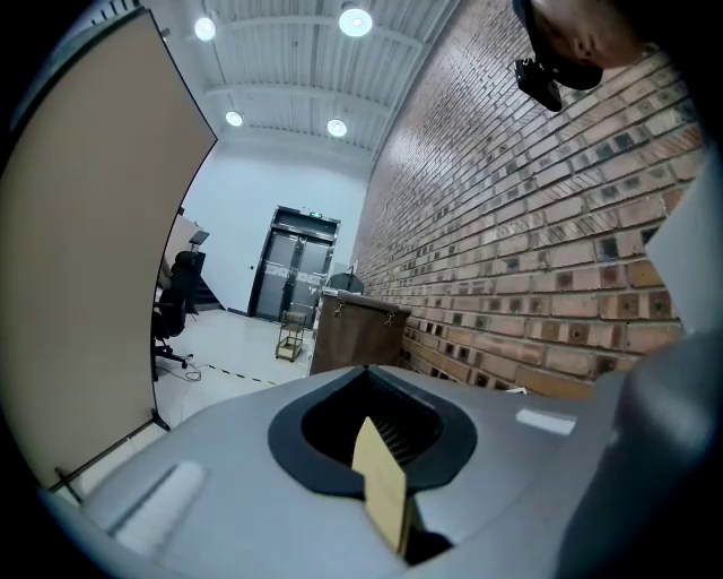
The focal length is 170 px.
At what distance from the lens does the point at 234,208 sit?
391.1 centimetres

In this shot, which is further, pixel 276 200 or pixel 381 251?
pixel 276 200

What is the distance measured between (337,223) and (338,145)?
286.8cm

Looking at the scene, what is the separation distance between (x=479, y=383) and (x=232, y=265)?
205.75 inches

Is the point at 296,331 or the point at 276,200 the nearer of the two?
the point at 296,331

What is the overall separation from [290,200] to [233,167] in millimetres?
2324

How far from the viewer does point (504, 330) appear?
39.6cm

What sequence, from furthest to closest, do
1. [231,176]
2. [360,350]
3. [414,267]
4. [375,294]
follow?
1. [231,176]
2. [375,294]
3. [414,267]
4. [360,350]

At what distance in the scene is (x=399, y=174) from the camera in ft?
5.938

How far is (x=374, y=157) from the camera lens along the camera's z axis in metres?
4.624

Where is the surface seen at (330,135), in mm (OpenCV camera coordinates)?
(-988, -4753, 4301)

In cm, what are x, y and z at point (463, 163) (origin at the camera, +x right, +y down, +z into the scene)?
(52.4, -62.9, 68.8)

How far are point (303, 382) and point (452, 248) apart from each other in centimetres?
80.1

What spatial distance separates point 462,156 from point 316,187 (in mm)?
4747

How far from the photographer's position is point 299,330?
8.284ft

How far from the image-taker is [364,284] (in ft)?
7.568

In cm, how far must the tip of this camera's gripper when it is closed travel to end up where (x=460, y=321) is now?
59.4

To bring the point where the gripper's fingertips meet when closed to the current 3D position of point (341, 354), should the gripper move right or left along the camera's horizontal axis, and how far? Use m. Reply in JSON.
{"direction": "left", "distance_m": 0.092}

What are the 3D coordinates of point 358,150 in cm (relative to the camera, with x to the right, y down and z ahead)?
(-10.3, -445.9, 478.1)

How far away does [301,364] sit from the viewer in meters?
2.251

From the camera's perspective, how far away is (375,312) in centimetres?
72.2

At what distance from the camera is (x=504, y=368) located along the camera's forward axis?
0.359 meters

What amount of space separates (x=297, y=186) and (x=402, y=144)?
3524 millimetres

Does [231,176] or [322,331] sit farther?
[231,176]

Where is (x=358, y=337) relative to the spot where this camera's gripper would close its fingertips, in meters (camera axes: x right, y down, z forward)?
(-0.021, 0.166, 0.593)

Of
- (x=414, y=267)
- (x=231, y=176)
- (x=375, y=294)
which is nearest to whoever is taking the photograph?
(x=414, y=267)

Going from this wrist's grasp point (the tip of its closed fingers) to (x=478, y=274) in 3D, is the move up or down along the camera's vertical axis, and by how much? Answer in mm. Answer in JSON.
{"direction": "up", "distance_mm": 94}
